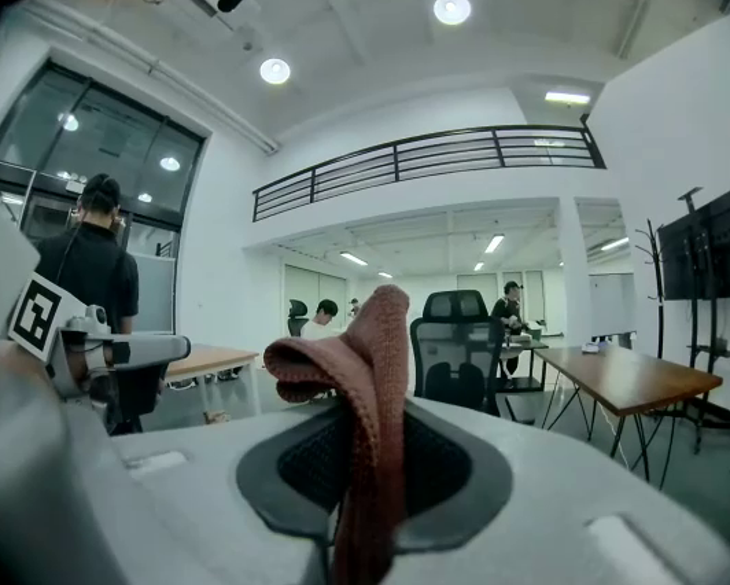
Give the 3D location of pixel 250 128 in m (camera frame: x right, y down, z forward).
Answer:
(-2.295, -3.184, 3.200)

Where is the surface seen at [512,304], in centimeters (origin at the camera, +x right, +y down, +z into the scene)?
(207.2, 16.4, 251.1)

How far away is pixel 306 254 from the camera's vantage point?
507.3 cm

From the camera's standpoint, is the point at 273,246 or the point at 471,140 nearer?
the point at 471,140

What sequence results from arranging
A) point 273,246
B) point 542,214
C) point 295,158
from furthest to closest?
point 273,246 → point 295,158 → point 542,214

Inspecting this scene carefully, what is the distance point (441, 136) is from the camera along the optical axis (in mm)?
2514

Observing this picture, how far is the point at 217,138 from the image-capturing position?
2.93 m

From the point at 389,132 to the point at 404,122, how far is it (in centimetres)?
30.7

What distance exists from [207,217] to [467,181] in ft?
13.24

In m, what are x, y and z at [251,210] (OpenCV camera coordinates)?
(-2.326, -1.655, 3.846)

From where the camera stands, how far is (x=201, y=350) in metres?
1.47

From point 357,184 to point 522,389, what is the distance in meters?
3.60

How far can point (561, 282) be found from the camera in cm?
466.1

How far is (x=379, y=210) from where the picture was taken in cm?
263.2

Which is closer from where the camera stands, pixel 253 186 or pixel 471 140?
pixel 471 140

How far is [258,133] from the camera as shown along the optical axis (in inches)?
132.69

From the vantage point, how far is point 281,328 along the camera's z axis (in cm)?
458.3

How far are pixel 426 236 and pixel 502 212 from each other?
4.679ft

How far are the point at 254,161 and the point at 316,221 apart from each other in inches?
97.68

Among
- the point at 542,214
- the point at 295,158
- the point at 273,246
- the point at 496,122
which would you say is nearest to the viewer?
the point at 496,122

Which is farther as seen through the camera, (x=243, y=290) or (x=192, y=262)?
(x=243, y=290)

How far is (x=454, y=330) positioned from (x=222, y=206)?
4.19 m

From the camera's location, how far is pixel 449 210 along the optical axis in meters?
2.51
